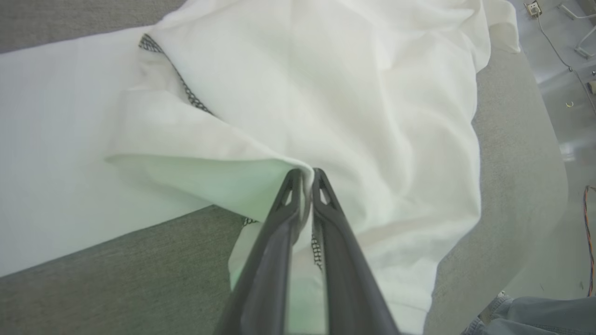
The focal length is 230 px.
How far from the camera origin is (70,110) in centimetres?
11.8

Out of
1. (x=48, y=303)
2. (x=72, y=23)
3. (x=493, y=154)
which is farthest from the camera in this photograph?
(x=493, y=154)

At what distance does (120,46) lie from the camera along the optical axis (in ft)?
0.427

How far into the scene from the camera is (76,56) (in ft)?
0.399

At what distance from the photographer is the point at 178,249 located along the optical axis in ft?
0.423

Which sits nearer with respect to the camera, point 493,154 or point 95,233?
point 95,233

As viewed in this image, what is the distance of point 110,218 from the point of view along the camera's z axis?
11.6cm

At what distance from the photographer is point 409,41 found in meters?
0.224

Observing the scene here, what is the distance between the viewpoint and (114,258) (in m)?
0.118

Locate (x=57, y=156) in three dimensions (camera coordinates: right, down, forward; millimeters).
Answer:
(-123, -2, 113)

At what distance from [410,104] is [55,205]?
254 mm

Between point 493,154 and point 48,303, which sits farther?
point 493,154

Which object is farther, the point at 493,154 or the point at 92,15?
the point at 493,154

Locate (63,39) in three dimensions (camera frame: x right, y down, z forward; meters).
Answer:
(-0.128, -0.066, 0.119)

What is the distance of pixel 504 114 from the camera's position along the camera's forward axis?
295 millimetres

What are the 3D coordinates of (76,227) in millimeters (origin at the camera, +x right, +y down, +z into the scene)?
(-112, 35, 113)

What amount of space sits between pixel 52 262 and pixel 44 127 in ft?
0.225

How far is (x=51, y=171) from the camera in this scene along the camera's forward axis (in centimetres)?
11.1

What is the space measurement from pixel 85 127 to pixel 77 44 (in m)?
0.048

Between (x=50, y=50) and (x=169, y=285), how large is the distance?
0.142 m

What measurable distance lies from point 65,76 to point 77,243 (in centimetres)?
8.9

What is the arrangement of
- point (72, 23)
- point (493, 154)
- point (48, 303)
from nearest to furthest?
point (48, 303), point (72, 23), point (493, 154)

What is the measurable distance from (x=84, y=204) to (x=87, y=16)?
4.22 inches
